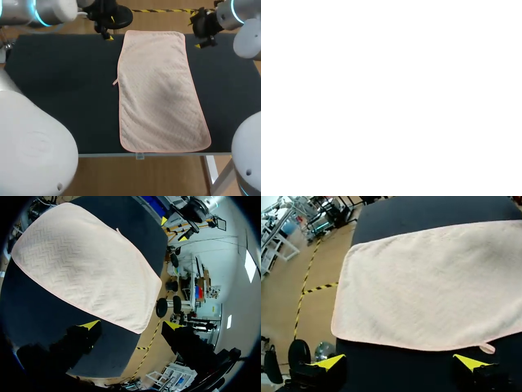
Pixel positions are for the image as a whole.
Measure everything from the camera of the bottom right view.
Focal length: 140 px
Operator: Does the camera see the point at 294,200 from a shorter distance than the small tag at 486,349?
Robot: no
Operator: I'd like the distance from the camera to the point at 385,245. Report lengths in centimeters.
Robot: That's 41.3 cm.
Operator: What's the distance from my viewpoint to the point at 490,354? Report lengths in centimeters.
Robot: The point at 490,354 sits about 21.7 cm away.
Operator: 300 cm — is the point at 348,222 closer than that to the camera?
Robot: yes
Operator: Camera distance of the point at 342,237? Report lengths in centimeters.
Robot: Close to 180.1 cm.
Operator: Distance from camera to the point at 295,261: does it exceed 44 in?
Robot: yes
